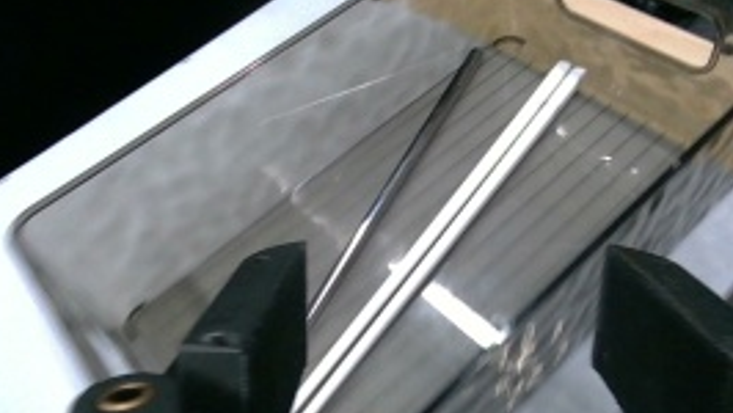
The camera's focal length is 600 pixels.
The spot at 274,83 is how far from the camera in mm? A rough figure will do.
260mm
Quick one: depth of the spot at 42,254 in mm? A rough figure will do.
220mm
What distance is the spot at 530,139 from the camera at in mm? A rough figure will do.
292mm
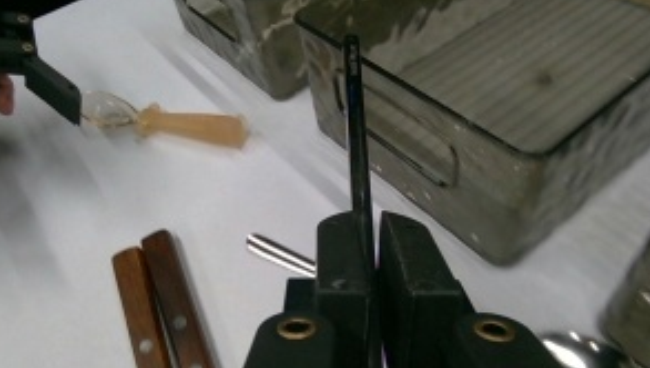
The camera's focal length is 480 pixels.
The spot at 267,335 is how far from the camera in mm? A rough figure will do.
67mm
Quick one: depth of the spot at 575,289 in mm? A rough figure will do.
215mm
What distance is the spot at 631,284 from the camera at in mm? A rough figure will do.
172mm
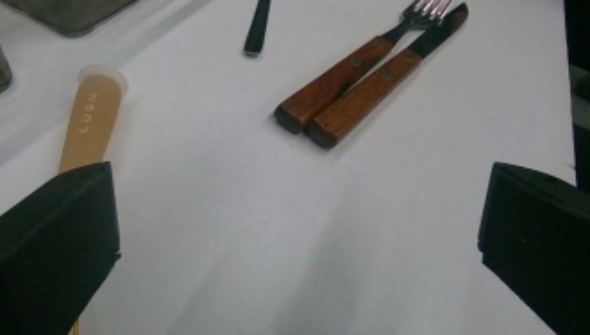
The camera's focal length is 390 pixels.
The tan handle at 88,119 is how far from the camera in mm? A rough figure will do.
147mm
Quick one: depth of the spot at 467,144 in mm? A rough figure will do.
211mm
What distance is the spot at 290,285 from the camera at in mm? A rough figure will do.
144mm
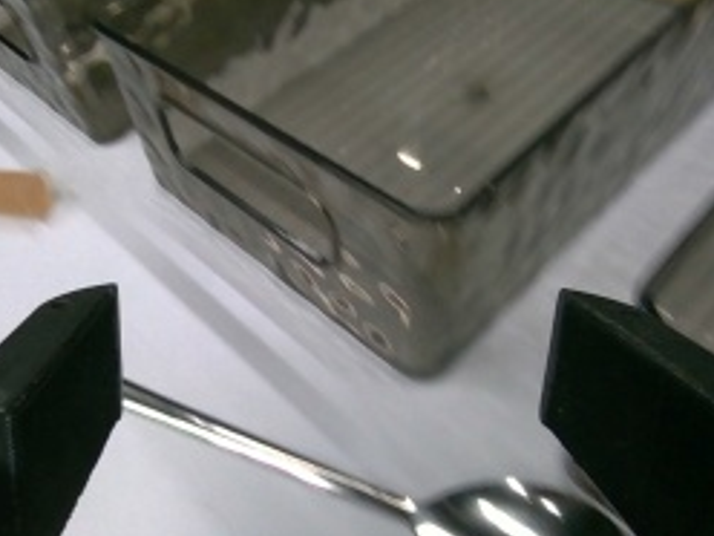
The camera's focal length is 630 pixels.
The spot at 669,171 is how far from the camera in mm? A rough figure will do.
255mm
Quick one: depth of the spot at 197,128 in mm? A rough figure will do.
195mm
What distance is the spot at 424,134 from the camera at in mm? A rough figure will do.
275mm
